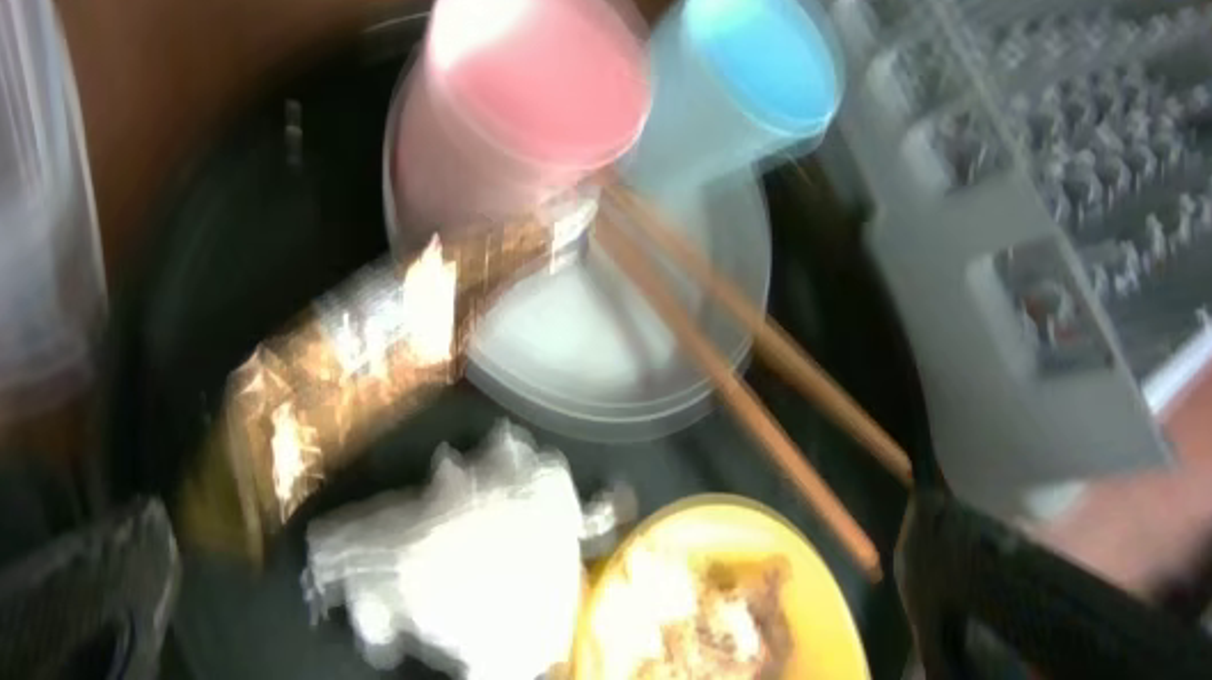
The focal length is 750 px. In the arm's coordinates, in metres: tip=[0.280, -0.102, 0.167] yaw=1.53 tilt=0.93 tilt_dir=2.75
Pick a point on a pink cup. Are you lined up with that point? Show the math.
Pink cup: pixel (523, 99)
Going straight down, the gripper lands at: (317, 559)
Error right in the picture ≈ 0.036 m
Error up in the picture ≈ 0.139 m
Picture right, in the arm's axes = (cos(yaw), sin(yaw)) = (cos(1.53), sin(1.53)) = (0.041, 0.999)
Picture up, in the arm's axes = (-sin(yaw), cos(yaw)) = (-0.999, 0.041)
Move = error right · picture right + error up · picture up = 0.036 · (0.041, 0.999) + 0.139 · (-0.999, 0.041) = (-0.137, 0.042) m
New position = tip + move = (0.280, -0.102) + (-0.137, 0.042) = (0.143, -0.060) m
Distance to move = √((-0.137)² + 0.042²) = 0.143 m
Lined up (within 0.02 m)? 0.143 ≥ 0.02, so no
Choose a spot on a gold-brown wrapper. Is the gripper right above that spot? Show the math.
Gold-brown wrapper: pixel (360, 362)
Going straight down, the gripper lands at: (317, 559)
Error right in the picture ≈ 0.004 m
Error up in the picture ≈ 0.059 m
Picture right, in the arm's axes = (cos(yaw), sin(yaw)) = (cos(1.53), sin(1.53)) = (0.041, 0.999)
Picture up, in the arm's axes = (-sin(yaw), cos(yaw)) = (-0.999, 0.041)
Move = error right · picture right + error up · picture up = 0.004 · (0.041, 0.999) + 0.059 · (-0.999, 0.041) = (-0.059, 0.006) m
New position = tip + move = (0.280, -0.102) + (-0.059, 0.006) = (0.221, -0.096) m
Distance to move = √((-0.059)² + 0.006²) = 0.059 m
Lined up (within 0.02 m)? 0.059 ≥ 0.02, so no
